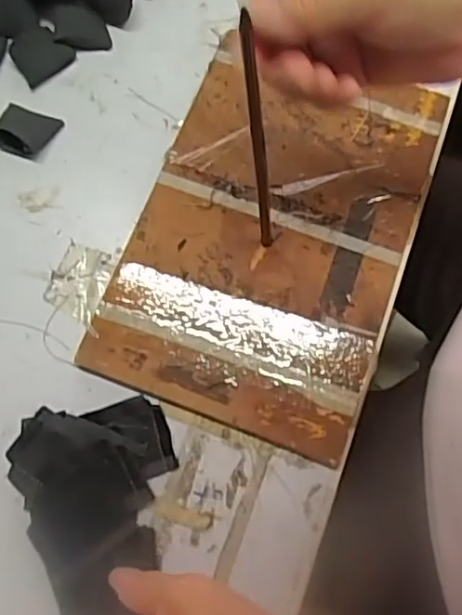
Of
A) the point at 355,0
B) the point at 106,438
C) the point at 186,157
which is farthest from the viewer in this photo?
the point at 186,157

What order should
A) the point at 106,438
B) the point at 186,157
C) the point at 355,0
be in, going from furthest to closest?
the point at 186,157, the point at 106,438, the point at 355,0

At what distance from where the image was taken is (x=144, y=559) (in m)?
0.366

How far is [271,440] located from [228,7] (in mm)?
330

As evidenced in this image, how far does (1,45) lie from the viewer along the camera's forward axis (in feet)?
1.462

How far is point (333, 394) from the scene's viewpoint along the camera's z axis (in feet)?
1.242

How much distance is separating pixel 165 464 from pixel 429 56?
0.280 metres

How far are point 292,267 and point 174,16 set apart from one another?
233mm

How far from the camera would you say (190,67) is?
0.446m

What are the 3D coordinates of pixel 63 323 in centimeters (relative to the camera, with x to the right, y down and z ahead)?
(-11.2, 0.9, 41.0)

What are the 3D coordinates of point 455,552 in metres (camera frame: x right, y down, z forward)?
(0.123, 0.132, 0.343)

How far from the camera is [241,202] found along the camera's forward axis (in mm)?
409

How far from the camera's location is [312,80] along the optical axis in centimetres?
24.8

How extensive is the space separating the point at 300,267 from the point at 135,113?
0.173 meters

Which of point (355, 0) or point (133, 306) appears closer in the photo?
point (355, 0)

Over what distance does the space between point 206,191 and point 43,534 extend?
0.234 metres

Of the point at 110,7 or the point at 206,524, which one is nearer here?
the point at 206,524

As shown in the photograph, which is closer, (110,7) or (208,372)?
(208,372)

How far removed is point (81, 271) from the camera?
414 mm

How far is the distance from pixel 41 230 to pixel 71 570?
0.215m

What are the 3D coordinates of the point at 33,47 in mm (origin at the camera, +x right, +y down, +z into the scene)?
(-151, -198, 436)

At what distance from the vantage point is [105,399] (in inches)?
15.49

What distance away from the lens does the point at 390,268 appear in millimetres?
396
